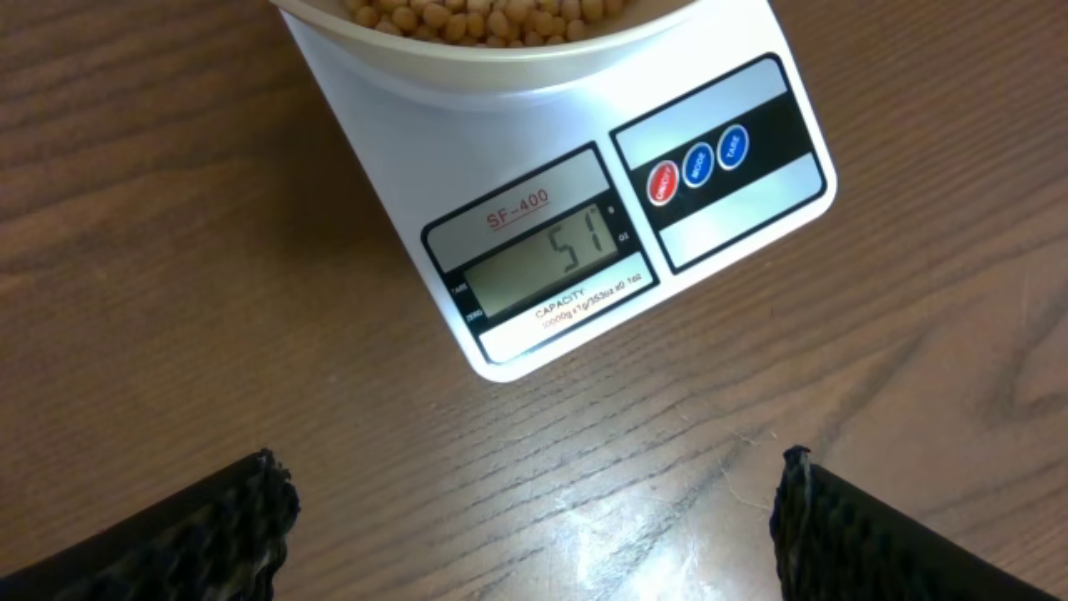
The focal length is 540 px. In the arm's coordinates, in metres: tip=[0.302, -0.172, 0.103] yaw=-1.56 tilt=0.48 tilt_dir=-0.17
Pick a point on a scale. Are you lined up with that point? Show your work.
Scale: pixel (576, 194)
Where the gripper would land: (505, 395)
Gap right in the image ≈ 0.023 m
Gap up in the image ≈ 0.073 m
Image right, in the arm's axes = (cos(yaw), sin(yaw)) = (cos(-1.56), sin(-1.56)) = (0.011, -1.000)
Image up, in the arm's axes = (-sin(yaw), cos(yaw)) = (1.000, 0.011)
Move = gap right × image right + gap up × image up = 0.023 × (0.011, -1.000) + 0.073 × (1.000, 0.011) = (0.073, -0.022) m
Target = tip + move = (0.302, -0.172) + (0.073, -0.022) = (0.375, -0.194) m
Distance to move = √(0.073² + (-0.022)²) = 0.076 m
Lined up (within 0.02 m)? 0.076 ≥ 0.02, so no
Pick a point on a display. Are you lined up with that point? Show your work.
Display: pixel (558, 256)
Where the gripper would land: (505, 395)
Gap right in the image ≈ 0.017 m
Gap up in the image ≈ 0.051 m
Image right, in the arm's axes = (cos(yaw), sin(yaw)) = (cos(-1.56), sin(-1.56)) = (0.011, -1.000)
Image up, in the arm's axes = (-sin(yaw), cos(yaw)) = (1.000, 0.011)
Move = gap right × image right + gap up × image up = 0.017 × (0.011, -1.000) + 0.051 × (1.000, 0.011) = (0.051, -0.016) m
Target = tip + move = (0.302, -0.172) + (0.051, -0.016) = (0.353, -0.188) m
Distance to move = √(0.051² + (-0.016)²) = 0.053 m
Lined up (within 0.02 m)? 0.053 ≥ 0.02, so no
